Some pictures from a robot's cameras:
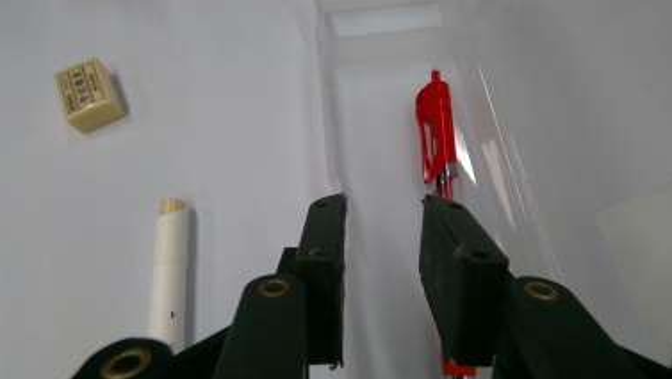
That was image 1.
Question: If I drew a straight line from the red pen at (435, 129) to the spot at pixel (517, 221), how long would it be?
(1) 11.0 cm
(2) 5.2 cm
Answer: 2

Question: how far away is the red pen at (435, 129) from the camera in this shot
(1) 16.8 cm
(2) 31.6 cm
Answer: 1

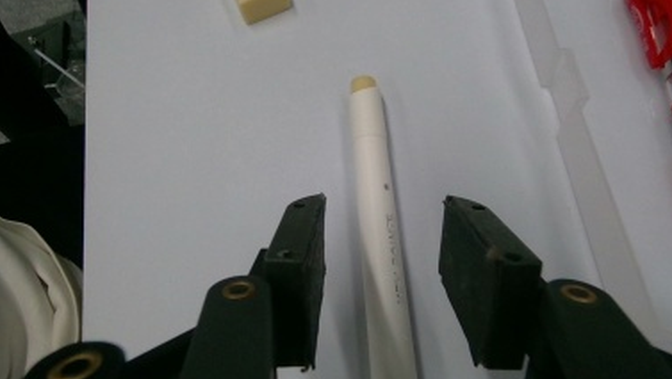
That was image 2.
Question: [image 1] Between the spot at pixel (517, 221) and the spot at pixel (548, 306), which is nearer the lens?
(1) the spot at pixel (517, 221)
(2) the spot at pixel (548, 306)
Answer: 2

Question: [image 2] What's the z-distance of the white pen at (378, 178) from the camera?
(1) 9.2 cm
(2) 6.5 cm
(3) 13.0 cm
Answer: 3

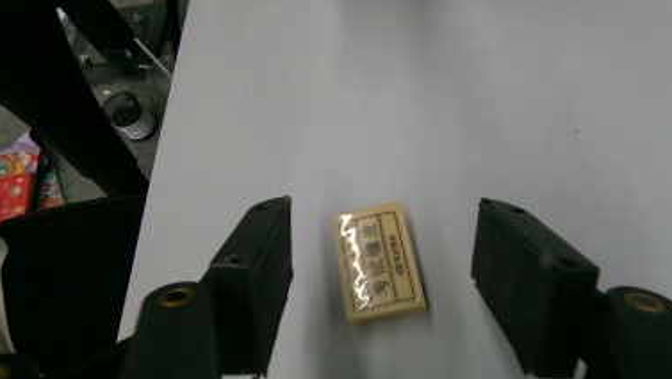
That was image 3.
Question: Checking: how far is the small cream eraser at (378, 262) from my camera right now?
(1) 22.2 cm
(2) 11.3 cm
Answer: 2

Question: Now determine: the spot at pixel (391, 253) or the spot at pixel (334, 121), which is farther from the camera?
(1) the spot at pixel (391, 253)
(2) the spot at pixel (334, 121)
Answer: 2

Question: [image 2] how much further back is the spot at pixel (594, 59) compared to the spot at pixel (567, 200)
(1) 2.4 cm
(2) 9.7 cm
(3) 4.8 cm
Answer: 1

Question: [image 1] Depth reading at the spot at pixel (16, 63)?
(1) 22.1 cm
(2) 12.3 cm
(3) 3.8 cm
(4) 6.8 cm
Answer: 1

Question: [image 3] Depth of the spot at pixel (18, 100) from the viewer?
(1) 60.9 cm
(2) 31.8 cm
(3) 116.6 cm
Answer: 2

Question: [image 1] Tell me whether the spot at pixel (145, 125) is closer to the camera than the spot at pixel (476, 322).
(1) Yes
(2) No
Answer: 2

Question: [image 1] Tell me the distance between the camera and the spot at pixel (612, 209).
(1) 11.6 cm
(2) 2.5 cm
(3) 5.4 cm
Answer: 1

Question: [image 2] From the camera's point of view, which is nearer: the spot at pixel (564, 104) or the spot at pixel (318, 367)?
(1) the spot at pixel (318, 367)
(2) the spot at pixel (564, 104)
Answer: 1

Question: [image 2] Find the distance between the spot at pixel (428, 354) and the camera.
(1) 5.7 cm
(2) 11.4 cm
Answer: 2

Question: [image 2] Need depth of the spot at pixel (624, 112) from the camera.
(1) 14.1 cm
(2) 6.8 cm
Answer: 1

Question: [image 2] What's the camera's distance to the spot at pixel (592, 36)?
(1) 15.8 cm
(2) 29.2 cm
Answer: 1

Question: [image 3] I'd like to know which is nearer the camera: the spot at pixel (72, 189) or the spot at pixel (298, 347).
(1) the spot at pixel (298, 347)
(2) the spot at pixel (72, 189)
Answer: 1

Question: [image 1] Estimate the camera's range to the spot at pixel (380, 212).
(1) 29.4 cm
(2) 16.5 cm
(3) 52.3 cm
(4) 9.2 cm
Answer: 2

